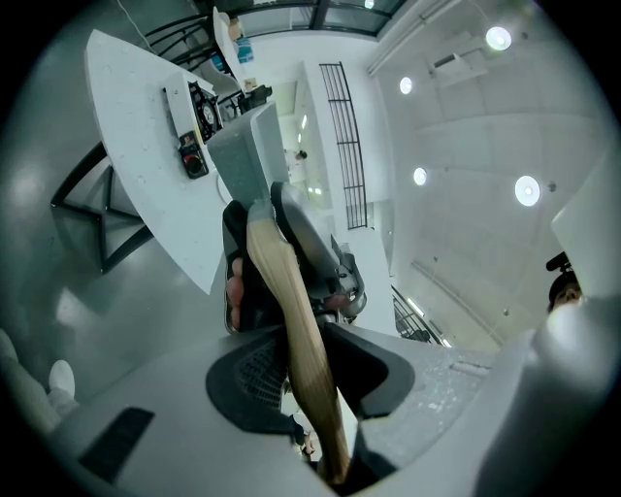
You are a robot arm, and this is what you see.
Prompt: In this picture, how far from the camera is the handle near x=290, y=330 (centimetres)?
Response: 8.8 cm

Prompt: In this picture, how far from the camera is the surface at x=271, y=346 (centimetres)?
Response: 7.6 cm

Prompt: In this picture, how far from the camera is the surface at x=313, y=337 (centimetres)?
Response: 8.6 cm

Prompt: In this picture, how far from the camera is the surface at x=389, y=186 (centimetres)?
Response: 422.3 cm

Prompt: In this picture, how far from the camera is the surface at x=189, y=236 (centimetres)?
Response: 37.4 cm

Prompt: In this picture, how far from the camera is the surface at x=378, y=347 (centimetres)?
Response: 6.3 cm

